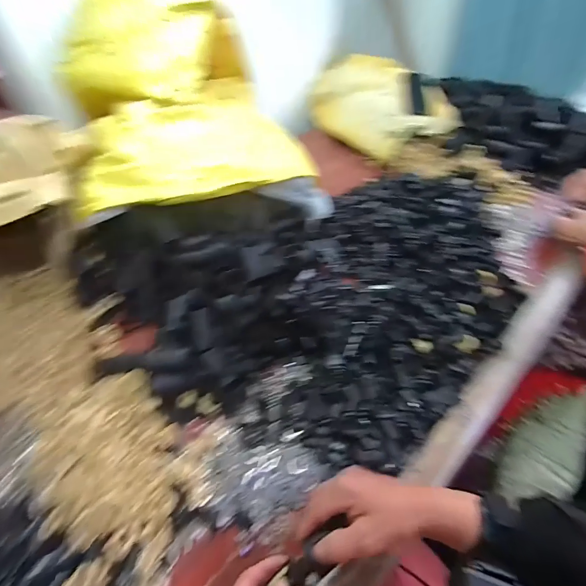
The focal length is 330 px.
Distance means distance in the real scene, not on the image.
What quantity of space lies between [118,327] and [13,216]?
224 mm

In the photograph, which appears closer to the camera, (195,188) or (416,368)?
(416,368)

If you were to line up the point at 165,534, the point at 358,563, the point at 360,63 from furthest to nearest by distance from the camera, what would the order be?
the point at 360,63 → the point at 165,534 → the point at 358,563

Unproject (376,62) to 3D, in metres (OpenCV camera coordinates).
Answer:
(0.285, -0.784, 1.049)

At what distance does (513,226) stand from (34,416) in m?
0.941

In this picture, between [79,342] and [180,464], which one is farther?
[79,342]

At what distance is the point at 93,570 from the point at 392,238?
64.9cm

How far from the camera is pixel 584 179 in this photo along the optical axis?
667 millimetres

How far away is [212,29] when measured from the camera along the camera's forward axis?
0.694 meters

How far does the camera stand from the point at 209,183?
62.0cm

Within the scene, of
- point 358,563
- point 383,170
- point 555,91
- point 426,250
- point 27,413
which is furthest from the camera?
point 555,91

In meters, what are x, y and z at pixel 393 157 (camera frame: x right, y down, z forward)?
(0.288, -0.390, 0.899)

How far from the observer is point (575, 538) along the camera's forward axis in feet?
0.936

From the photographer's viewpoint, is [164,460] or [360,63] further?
[360,63]

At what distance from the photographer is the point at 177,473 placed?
1.396 feet

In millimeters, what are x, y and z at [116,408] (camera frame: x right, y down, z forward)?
(-238, 154, 472)

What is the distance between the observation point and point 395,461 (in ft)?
1.402

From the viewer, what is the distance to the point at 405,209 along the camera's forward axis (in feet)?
2.231

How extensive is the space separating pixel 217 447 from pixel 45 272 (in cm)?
52.1

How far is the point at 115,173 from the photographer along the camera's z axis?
608mm

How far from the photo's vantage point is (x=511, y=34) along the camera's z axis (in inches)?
49.39

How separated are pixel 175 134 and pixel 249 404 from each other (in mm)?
546

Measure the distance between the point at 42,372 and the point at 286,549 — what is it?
0.436m
